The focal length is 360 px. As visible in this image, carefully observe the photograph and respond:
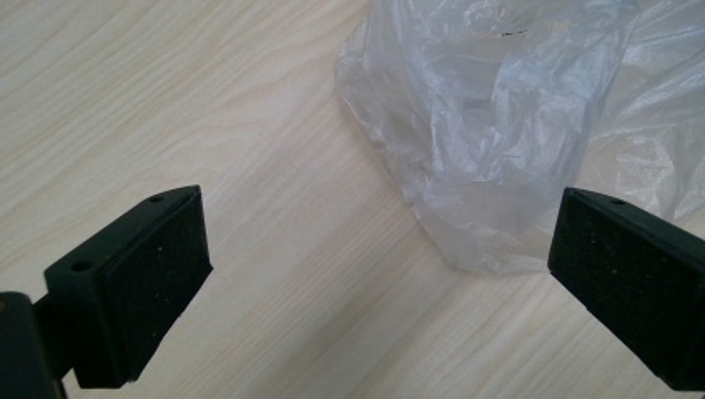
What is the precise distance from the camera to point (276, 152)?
190 mm

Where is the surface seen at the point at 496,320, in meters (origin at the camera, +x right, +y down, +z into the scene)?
(0.066, 0.055, 0.165)

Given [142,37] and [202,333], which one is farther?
[142,37]

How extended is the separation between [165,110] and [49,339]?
0.17 metres

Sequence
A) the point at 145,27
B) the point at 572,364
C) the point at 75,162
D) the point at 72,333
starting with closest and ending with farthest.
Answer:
the point at 72,333
the point at 572,364
the point at 75,162
the point at 145,27

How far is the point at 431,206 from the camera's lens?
0.562 feet

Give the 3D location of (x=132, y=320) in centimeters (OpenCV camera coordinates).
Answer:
(-3.9, 2.1, 6.4)

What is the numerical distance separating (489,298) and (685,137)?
0.12m

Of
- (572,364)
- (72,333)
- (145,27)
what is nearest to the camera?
(72,333)

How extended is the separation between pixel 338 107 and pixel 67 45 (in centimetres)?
16.6

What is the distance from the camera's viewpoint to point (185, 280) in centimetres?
8.3

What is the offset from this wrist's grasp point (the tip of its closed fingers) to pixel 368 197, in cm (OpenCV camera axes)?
(-0.2, -0.9, 6.9)

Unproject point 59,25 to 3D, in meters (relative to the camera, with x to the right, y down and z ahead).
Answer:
(-0.176, -0.104, 0.215)

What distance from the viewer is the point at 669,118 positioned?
0.18 meters

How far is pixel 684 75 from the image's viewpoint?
0.18 metres

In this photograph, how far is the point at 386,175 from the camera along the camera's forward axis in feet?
0.61

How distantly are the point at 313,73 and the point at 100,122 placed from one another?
12.1cm

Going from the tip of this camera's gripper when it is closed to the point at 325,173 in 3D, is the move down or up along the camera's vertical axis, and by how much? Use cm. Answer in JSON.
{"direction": "up", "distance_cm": 2.1}

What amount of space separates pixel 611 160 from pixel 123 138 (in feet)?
0.83

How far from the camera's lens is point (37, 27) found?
215 mm

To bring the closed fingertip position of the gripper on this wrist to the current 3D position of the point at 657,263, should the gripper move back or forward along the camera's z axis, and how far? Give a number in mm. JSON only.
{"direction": "back", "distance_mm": 46}

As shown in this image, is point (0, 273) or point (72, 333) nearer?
point (72, 333)

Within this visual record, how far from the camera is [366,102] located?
19.5 centimetres

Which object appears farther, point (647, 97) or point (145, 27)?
point (145, 27)

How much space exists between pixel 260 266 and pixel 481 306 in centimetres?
10.6

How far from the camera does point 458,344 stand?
6.41 inches

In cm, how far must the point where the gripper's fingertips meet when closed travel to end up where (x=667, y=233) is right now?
6.8
